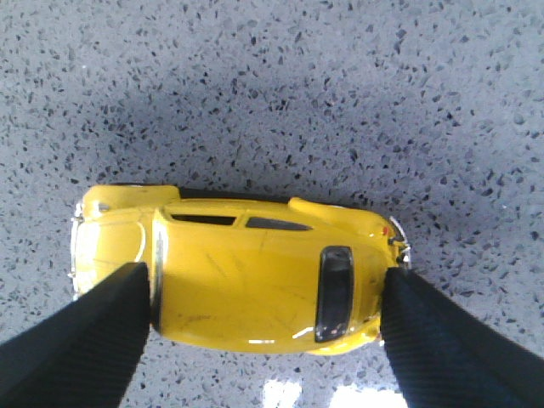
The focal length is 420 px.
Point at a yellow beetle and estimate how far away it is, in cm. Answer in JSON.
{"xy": [252, 275], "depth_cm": 10.3}
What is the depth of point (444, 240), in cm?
13.8
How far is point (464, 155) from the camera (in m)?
0.136
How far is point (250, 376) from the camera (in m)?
0.151
